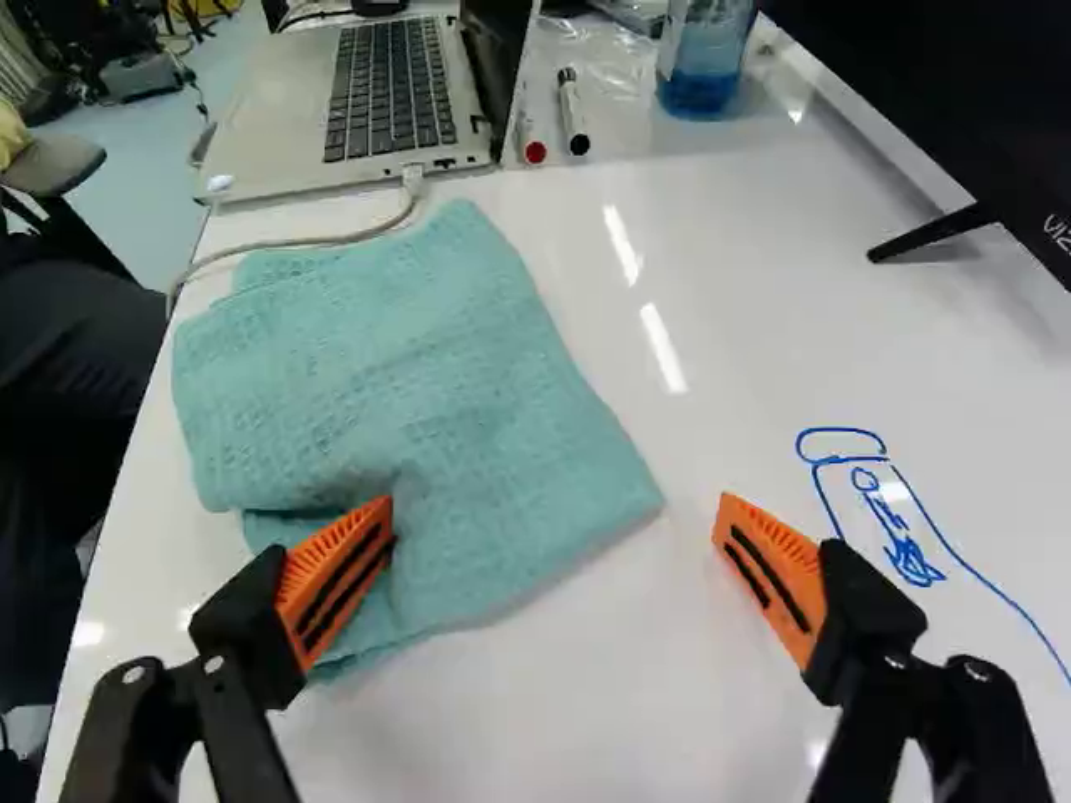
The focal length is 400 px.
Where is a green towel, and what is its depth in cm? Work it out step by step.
Location: (402, 404)
Opposite edges: (243, 515), (555, 326)
Apparent span = √((555 - 243)² + (515 - 326)²) = 365 px
Actual span ≈ 16.4 cm
Distance = focal length · actual span / apparent span = 400 · 16.4 / 365 = 18.0 cm
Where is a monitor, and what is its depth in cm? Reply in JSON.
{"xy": [954, 99], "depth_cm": 22.5}
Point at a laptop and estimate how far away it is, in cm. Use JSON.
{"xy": [360, 99], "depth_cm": 34.8}
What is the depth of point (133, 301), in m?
0.449
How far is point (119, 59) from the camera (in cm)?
196.1
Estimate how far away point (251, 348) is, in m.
0.206
